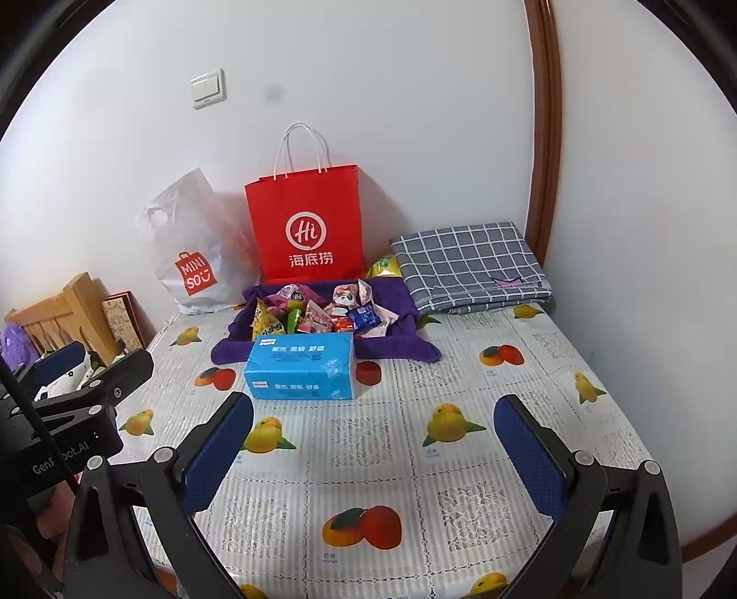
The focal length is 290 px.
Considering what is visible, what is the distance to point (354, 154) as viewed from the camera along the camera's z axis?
583 mm

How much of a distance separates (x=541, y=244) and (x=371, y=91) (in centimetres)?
58.1

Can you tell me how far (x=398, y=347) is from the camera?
0.445 m

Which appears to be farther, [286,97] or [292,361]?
[286,97]

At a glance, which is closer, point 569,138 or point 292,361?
point 292,361

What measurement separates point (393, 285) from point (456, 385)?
26.9 cm

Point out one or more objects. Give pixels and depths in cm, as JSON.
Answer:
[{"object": "red paper bag", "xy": [306, 228], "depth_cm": 56.0}, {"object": "purple cloth", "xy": [396, 350], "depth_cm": 44.6}, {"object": "white Miniso plastic bag", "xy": [195, 249], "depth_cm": 51.9}, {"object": "fruit-print tablecloth", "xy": [461, 461], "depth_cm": 28.5}, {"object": "blue tissue pack", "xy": [302, 371], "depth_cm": 36.4}, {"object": "folded grey checked cloth", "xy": [470, 265], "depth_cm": 62.2}]

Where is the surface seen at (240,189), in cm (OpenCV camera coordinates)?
(-30.6, -26.6, 59.7)

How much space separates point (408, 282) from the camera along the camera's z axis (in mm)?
578

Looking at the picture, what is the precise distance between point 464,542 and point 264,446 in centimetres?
26.9

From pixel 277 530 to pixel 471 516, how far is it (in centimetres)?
21.1

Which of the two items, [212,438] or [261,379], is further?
[261,379]

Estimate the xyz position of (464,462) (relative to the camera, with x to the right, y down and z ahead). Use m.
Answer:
(0.114, 0.192, 0.285)

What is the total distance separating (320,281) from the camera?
0.624 metres

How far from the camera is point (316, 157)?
57.9cm

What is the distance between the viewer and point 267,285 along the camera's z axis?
0.626 meters

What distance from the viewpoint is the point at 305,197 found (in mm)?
526

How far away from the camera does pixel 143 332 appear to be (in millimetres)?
814
